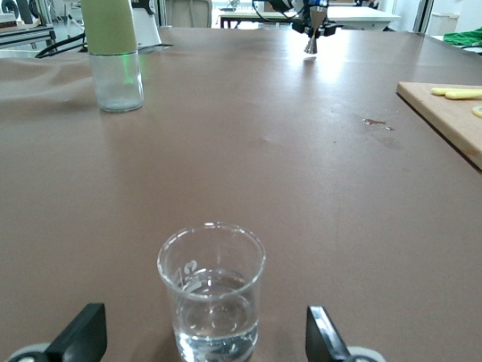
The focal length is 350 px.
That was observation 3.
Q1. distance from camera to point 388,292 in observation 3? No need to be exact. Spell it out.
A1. Twenty-two centimetres

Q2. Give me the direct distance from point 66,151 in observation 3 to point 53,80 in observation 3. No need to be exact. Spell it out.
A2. Thirty-seven centimetres

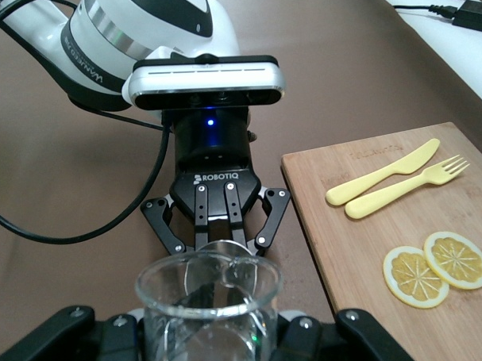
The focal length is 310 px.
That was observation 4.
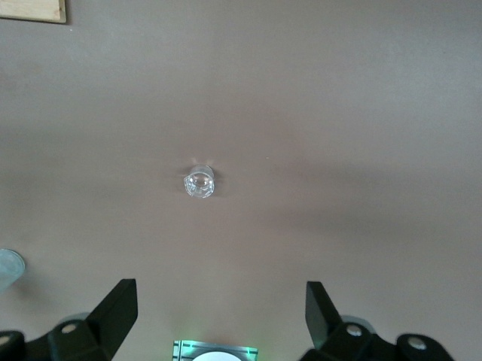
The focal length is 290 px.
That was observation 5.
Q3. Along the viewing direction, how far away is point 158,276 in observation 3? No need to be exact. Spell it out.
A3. Twenty-two centimetres

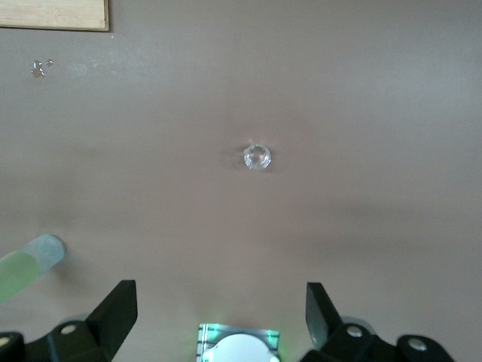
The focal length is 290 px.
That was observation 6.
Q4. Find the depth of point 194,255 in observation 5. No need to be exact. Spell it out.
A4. Sixty centimetres

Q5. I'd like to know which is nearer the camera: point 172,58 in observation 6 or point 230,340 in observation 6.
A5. Point 172,58 in observation 6

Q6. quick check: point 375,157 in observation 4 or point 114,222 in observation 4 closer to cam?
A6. Point 114,222 in observation 4

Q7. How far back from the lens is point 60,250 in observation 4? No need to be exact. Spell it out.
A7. Thirty-six centimetres

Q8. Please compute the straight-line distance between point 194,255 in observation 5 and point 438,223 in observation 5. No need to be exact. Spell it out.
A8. Fifty centimetres

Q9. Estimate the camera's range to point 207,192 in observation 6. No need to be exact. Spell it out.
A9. Sixty-three centimetres

